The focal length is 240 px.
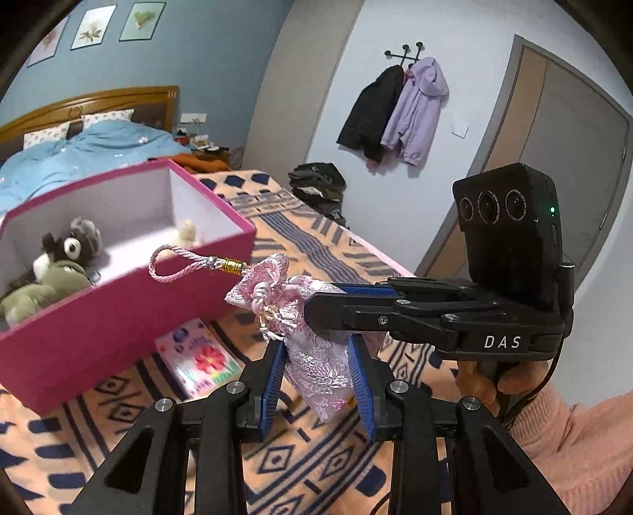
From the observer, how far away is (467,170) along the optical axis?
1.069 metres

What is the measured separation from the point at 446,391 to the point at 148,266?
352 mm

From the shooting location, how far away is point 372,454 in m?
0.186

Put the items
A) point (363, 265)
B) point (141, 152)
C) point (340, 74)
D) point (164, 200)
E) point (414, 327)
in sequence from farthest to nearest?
1. point (340, 74)
2. point (141, 152)
3. point (363, 265)
4. point (164, 200)
5. point (414, 327)

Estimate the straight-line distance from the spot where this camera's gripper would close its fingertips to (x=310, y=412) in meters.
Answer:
0.121

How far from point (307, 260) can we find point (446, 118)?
132.2 centimetres

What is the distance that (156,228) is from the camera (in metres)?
0.322

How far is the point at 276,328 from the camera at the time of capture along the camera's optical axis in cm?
11.8

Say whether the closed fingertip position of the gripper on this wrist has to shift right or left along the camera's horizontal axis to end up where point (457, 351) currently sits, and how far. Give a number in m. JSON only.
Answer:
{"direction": "right", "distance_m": 0.063}

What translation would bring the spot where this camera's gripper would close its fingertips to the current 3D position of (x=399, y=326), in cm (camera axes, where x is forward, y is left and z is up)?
(-2.7, -3.7, 1.4)

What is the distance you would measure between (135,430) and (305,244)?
1.272 feet

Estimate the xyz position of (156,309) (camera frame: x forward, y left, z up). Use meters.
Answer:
(0.170, 0.134, -0.025)

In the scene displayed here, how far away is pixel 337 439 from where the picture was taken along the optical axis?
19.1 cm

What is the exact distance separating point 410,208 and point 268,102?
64.36 inches

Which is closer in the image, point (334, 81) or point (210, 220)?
point (210, 220)

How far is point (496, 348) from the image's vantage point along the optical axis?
0.295 feet

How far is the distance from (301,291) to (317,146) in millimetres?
1849

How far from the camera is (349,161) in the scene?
5.074 feet

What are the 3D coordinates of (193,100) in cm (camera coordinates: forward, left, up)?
(147.6, 107.8, 154.3)

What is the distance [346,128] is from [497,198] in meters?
1.615

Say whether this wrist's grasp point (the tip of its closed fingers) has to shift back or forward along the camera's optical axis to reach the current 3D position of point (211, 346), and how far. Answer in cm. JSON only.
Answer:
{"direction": "forward", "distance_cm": 6.9}

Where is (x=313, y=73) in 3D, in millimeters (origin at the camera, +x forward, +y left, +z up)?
(1425, 35, 1636)

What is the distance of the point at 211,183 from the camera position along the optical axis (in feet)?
1.640

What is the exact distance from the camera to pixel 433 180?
1.226 m

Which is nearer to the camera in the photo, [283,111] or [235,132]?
[283,111]

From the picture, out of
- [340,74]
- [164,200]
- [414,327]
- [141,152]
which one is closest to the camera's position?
[414,327]

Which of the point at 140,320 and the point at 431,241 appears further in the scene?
the point at 431,241
